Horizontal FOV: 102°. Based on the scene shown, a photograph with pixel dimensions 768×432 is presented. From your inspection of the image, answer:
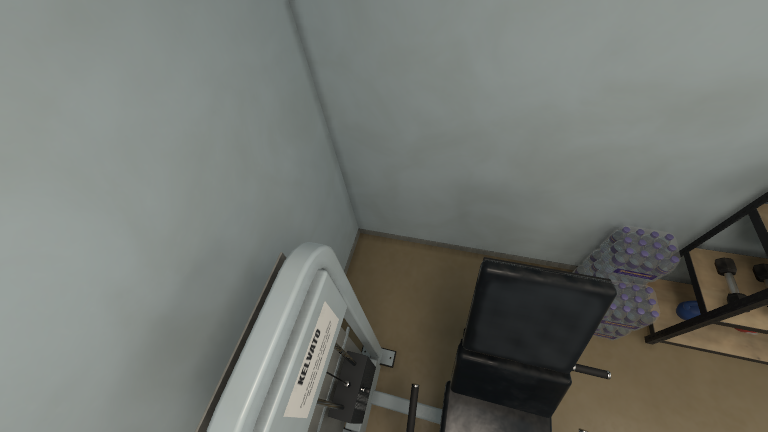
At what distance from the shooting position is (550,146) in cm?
137.5

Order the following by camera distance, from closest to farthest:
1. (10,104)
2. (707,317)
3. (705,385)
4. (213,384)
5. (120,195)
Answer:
1. (10,104)
2. (120,195)
3. (213,384)
4. (707,317)
5. (705,385)

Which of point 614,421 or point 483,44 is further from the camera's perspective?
point 614,421

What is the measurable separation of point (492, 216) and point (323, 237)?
1020mm

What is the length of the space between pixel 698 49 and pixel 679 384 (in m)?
1.788

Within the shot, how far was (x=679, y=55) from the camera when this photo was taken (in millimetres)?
977

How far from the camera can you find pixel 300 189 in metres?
1.443

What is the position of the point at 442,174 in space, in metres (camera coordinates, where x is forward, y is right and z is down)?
(1.697, 0.319, -0.226)

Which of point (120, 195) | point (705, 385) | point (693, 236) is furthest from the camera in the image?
point (705, 385)

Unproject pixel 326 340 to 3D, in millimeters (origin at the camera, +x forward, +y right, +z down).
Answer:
(801, -148, 320)

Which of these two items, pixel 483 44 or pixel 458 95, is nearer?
pixel 483 44

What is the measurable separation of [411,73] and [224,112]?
0.720m

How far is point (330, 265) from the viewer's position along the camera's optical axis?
81.7 centimetres

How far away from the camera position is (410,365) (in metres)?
1.921

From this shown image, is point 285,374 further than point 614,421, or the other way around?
point 614,421

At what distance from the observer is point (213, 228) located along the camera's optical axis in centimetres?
95.2

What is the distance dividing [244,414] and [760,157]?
187.4cm

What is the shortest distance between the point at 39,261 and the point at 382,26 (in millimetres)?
1135

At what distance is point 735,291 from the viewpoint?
57.99 inches

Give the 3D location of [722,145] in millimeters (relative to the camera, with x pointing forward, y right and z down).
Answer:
(1180, 1281, -267)

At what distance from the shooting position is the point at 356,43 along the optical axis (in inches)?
47.48

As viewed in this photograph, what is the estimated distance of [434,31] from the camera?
1.099 metres

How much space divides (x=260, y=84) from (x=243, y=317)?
2.763 ft
